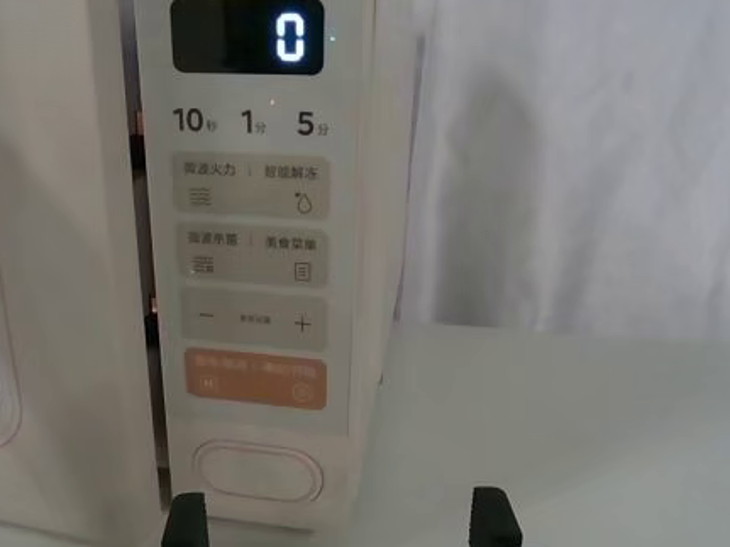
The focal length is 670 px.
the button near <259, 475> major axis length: 5.7 centimetres
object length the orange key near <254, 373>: 5.8 centimetres
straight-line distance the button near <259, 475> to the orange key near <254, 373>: 5.1 centimetres
